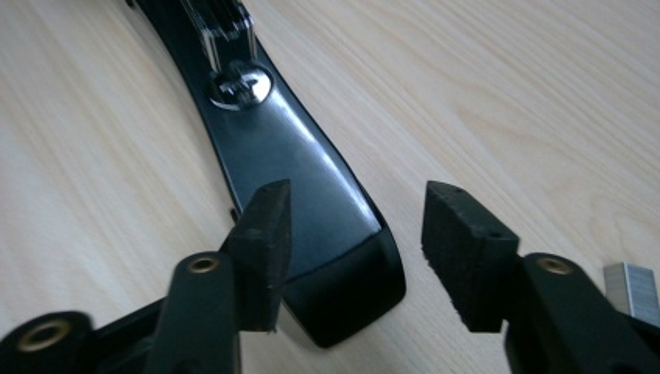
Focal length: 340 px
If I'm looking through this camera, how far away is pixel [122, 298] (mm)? 120 millimetres, roughly.
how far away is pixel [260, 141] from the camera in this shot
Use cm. 13.5 centimetres, roughly.
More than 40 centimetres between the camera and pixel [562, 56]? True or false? false
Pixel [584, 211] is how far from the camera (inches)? Approximately 6.1 inches.
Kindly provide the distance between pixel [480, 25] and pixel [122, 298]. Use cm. Estimated: 22.9 centimetres.
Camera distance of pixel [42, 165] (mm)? I'd say 137 millimetres.
